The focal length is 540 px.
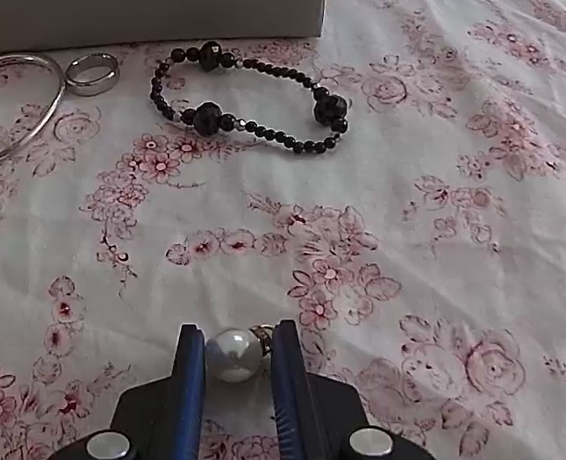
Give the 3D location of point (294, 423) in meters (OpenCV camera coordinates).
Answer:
(0.002, 0.031, 0.084)

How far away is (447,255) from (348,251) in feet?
0.094

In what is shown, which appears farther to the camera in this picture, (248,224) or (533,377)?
(248,224)

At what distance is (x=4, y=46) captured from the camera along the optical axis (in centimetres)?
20.3

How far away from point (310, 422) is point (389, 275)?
69mm

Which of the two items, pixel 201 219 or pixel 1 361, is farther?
pixel 201 219

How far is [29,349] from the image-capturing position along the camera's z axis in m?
0.128

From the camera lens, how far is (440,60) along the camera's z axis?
205 mm

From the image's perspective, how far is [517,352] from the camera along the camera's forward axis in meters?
0.130

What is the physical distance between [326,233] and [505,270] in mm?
53

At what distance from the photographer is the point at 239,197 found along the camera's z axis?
160 mm

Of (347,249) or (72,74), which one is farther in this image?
(72,74)

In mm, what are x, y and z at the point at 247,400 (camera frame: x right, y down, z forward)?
(-8, 40, 123)

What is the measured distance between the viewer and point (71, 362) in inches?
4.99

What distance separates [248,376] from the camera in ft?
0.404

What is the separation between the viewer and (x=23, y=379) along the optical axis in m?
0.123

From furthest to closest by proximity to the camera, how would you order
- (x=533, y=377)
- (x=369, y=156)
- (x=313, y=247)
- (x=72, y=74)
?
(x=72, y=74)
(x=369, y=156)
(x=313, y=247)
(x=533, y=377)

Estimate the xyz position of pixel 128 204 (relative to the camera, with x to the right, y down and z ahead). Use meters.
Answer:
(-0.046, -0.007, 0.158)

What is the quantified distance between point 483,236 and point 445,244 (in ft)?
0.043

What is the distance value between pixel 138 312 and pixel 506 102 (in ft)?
0.493

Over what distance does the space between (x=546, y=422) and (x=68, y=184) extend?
0.154m

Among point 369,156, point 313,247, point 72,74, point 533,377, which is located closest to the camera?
point 533,377

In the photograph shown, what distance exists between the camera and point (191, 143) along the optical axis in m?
0.175
